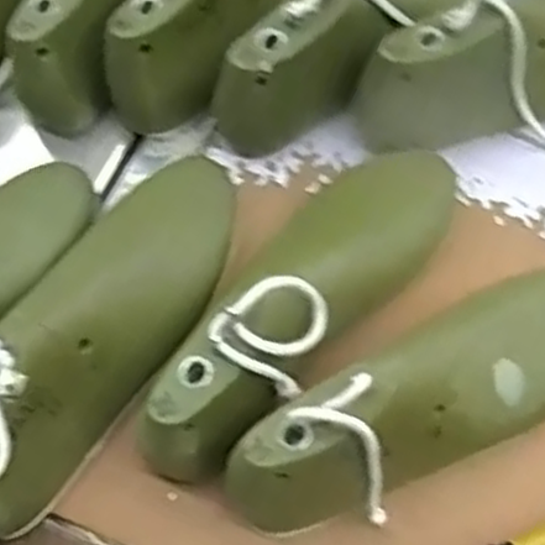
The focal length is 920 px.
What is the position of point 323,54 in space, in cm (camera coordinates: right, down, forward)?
(3.2, -13.4, 57.5)

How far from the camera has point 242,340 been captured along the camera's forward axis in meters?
0.47

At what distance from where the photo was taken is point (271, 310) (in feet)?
1.56

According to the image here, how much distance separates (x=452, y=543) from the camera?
0.50 metres

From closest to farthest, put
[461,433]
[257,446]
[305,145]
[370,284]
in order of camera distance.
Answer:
[257,446] < [461,433] < [370,284] < [305,145]

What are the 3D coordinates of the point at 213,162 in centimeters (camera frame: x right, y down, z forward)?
(-3.8, -7.1, 60.5)

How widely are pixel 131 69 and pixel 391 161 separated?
17.4cm

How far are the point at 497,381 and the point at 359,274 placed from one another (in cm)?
11.0

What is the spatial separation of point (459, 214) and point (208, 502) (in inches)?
9.56

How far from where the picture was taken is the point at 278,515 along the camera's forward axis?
486 mm

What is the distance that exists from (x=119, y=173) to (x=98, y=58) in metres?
0.08

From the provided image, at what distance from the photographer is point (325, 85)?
597 mm

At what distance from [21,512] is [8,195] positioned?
0.687 ft

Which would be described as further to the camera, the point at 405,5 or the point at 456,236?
the point at 405,5

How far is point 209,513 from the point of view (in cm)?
52.1

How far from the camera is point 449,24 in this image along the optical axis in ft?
1.82

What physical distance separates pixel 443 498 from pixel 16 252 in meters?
0.29

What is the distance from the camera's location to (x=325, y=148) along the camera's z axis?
2.056 ft

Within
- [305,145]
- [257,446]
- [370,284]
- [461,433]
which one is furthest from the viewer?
[305,145]

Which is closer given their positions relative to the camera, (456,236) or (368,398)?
(368,398)

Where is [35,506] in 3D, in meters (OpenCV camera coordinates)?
(-0.132, 0.130, 0.516)

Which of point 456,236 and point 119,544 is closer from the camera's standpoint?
point 119,544

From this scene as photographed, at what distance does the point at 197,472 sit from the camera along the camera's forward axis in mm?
507
